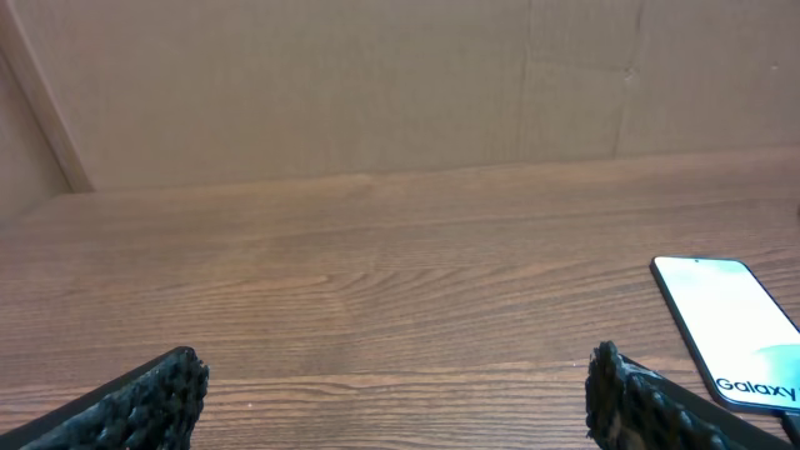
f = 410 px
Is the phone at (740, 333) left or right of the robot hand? right
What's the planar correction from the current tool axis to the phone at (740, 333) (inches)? right: 9.5, then down: 4.8
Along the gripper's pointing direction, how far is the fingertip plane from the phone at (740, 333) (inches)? 6.0
